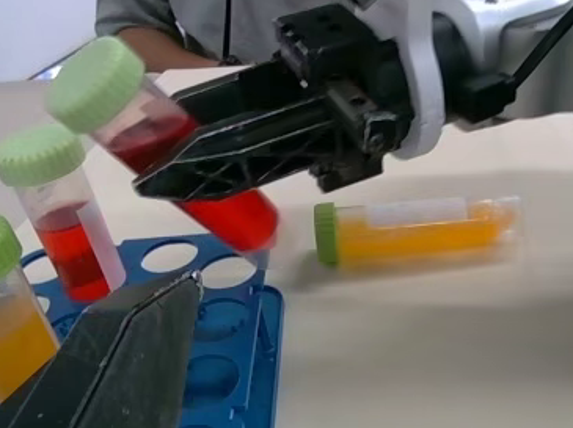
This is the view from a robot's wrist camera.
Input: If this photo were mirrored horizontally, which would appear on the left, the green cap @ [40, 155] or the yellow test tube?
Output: the yellow test tube
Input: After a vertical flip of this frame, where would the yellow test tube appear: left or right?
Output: right
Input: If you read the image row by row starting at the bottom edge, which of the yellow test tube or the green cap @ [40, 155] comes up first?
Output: the yellow test tube
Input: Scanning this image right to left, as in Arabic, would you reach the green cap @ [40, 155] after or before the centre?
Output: after
